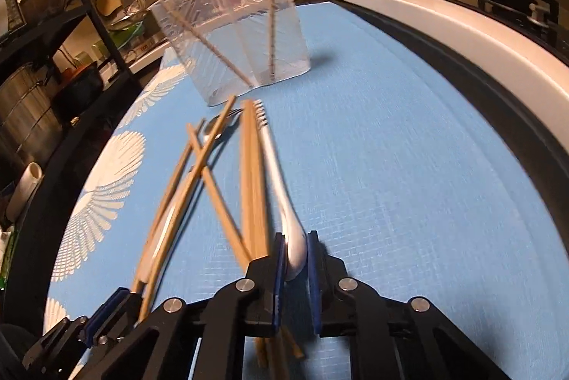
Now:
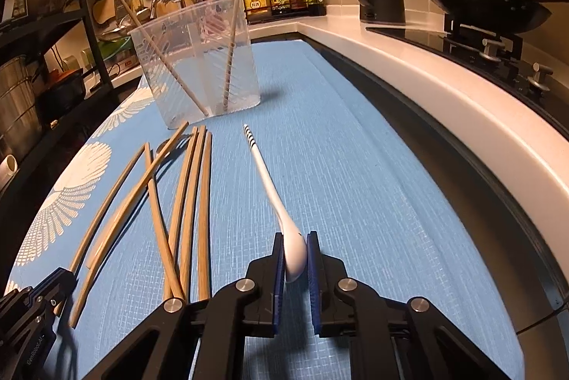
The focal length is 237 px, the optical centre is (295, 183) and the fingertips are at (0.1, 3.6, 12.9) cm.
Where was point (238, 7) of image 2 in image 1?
out of view
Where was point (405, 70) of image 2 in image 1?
[459, 29]
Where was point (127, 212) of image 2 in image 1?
[181, 209]
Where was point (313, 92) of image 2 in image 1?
[368, 53]
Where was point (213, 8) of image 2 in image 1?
out of view
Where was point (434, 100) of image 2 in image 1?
[497, 62]
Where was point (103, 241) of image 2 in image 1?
[156, 247]
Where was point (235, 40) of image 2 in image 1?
[275, 2]
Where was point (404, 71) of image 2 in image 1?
[457, 30]
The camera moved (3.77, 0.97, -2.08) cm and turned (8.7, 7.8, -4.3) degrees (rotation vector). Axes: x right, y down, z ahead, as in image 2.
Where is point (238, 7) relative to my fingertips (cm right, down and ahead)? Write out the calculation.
Same point in image 1: out of view, so can't triangulate
Estimated depth ≈ 21.2 cm
Right of the camera ≈ -6.6 cm
Down from the camera ≈ -20.4 cm
From the fingertips = (right, down, depth) − fingertips = (-6.6, -20.4, 21.2) − (0.1, 3.6, 12.9) = (-6.7, -24.0, 8.3) cm
Would the fingertips close on that exact spot? no
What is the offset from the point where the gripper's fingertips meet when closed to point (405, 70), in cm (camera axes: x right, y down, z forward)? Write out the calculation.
Same point in image 1: (459, 29)
Lens distortion: too large to triangulate
Estimated depth ≈ 21.9 cm
Right of the camera ≈ 12.2 cm
Down from the camera ≈ -12.5 cm
From the fingertips = (right, down, depth) − fingertips = (12.2, -12.5, 21.9) − (0.1, 3.6, 12.9) = (12.1, -16.1, 9.0) cm
Would the fingertips close on that exact spot? no
